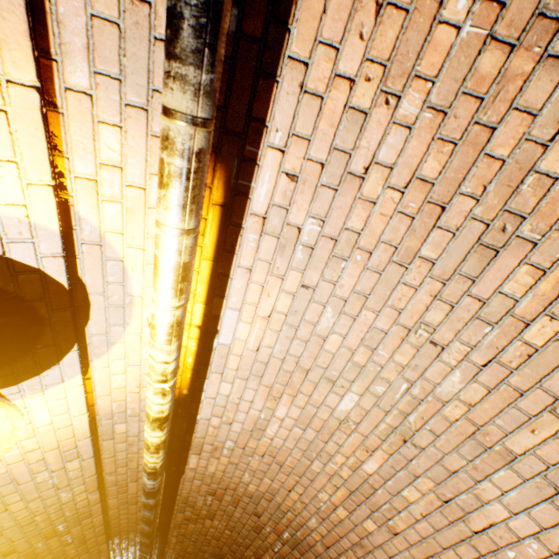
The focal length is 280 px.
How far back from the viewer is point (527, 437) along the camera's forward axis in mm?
1358

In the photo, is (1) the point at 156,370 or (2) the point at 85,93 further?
(1) the point at 156,370

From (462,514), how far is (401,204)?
1.87 m

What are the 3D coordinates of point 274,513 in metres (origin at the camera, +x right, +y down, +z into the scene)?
(-0.05, 2.46, 2.94)

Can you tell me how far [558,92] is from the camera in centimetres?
94

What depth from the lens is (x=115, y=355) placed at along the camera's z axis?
179 cm

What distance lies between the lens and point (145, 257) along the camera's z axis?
1.44m

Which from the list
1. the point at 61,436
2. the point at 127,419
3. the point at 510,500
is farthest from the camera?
the point at 127,419

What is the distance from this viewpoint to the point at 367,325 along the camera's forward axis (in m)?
1.59

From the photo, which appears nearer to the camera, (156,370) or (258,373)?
(156,370)

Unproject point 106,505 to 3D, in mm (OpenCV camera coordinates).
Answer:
(-1869, 2434, 3014)

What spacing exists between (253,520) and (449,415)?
9.40ft

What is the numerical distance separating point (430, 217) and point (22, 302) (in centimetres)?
185

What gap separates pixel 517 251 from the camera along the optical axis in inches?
45.9

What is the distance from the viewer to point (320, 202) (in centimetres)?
132

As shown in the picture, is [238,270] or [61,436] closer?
[238,270]

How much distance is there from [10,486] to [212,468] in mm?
1560

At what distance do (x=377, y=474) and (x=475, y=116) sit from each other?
7.32ft

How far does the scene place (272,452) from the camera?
2.47m

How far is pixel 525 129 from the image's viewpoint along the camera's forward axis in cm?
101

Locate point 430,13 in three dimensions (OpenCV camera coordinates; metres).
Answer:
(0.51, -0.90, 0.94)

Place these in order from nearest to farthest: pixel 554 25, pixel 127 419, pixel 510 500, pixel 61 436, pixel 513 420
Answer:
pixel 554 25 < pixel 513 420 < pixel 510 500 < pixel 61 436 < pixel 127 419

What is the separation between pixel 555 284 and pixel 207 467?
3.14 m
